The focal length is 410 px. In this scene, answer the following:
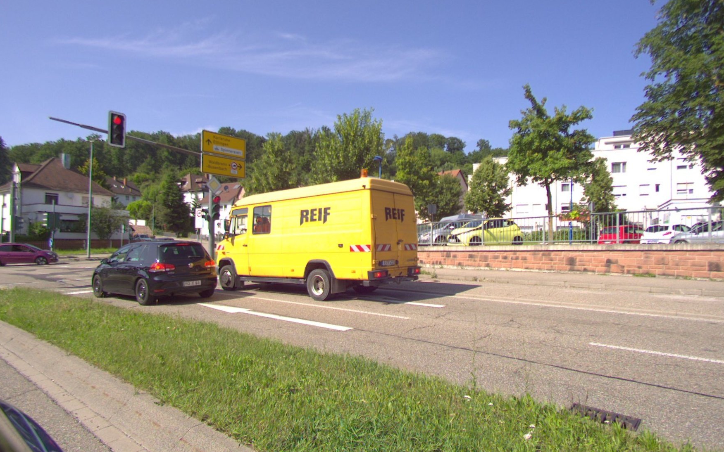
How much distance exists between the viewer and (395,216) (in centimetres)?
961

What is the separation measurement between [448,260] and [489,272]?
2.24 m

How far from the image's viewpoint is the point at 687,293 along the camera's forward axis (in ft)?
32.0

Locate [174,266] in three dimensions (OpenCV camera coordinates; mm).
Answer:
(-4270, 887, 9400)

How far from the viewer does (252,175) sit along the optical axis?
32529mm

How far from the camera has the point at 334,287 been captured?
9.45 m

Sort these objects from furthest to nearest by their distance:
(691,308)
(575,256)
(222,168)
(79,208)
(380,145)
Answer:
(79,208) → (380,145) → (222,168) → (575,256) → (691,308)

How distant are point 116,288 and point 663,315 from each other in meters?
11.6

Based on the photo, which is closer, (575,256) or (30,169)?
(575,256)

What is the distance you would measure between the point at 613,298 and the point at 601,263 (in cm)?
481

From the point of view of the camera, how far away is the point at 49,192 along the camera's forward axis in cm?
5193

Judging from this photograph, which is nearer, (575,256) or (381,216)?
(381,216)

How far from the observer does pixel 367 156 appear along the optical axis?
22.4 meters

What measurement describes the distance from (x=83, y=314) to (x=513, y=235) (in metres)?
16.6

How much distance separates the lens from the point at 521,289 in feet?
36.5

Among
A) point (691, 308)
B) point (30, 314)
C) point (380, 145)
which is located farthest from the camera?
point (380, 145)

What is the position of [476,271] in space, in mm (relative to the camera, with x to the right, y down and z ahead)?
(4379, 1682, 15702)

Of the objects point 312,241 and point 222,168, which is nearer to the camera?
point 312,241

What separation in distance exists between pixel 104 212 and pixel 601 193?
55439 millimetres

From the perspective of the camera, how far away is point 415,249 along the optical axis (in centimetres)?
1014

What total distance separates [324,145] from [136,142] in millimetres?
8978

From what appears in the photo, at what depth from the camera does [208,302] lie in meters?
9.70

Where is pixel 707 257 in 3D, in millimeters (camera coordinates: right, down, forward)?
(9813, 877, 11677)
